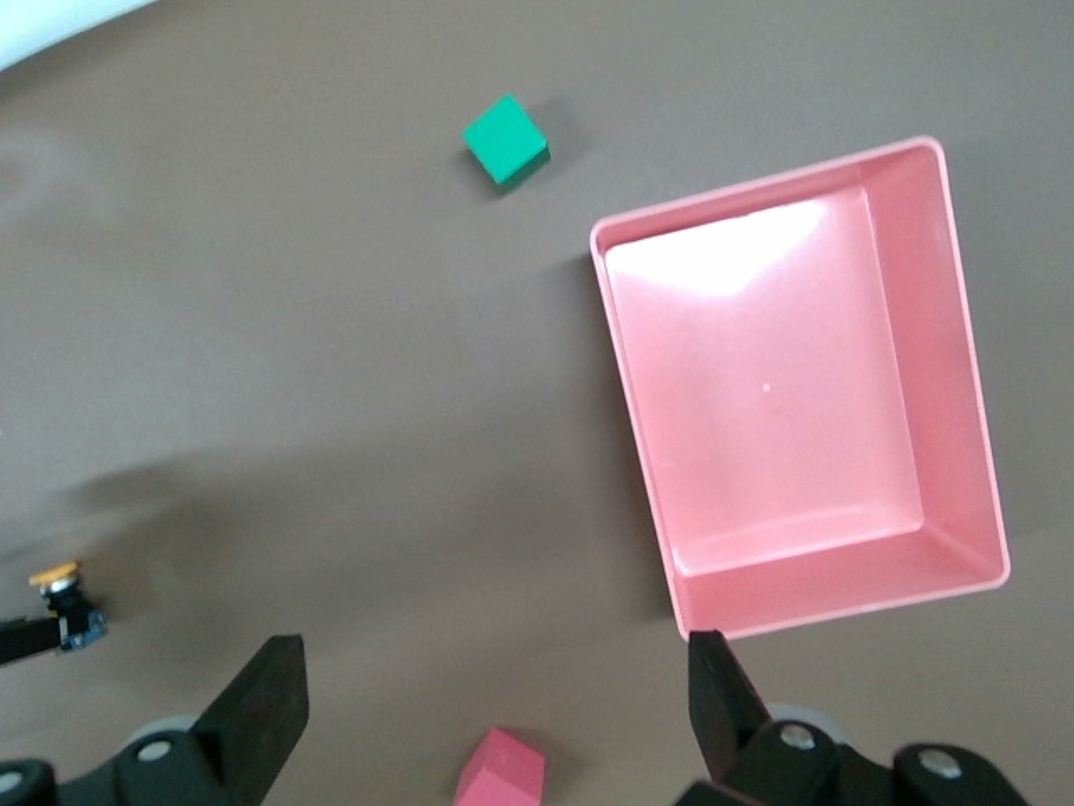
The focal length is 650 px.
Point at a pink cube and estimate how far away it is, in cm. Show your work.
Pixel: (505, 771)
Endpoints: (465, 767), (542, 767)
Apparent size = 542 - 465 = 77 px
Actual size: about 7.2 cm
Distance = focal length * actual size / apparent size = 650 * 7.2 / 77 = 60.8 cm
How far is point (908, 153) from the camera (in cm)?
44.6
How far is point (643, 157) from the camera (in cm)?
53.8
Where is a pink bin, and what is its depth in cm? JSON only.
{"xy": [789, 314], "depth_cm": 54.5}
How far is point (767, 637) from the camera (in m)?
0.591
